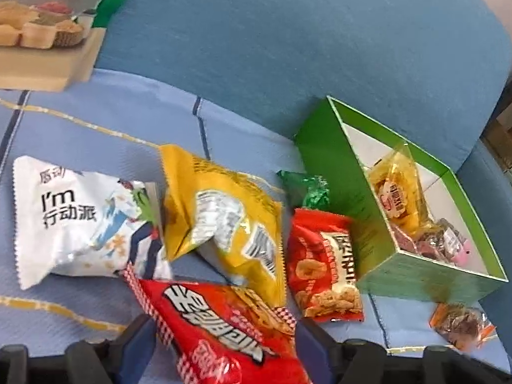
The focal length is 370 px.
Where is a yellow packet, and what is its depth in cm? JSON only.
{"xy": [219, 213], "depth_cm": 21.2}
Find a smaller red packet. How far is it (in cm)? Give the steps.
Position in the image: (321, 274)
Edge pixels: (313, 209), (329, 320)
Size in the image = sqrt((329 - 313)^2 + (320 - 209)^2) = 112 px
True size ≈ 8.4 cm
Distance from the camera = focal length * true size / size in the image = 370 * 8.4 / 112 = 27.8 cm
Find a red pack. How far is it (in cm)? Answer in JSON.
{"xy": [233, 344], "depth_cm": 15.4}
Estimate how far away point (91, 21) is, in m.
0.255
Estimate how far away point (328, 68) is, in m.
0.367
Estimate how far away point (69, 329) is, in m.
0.164
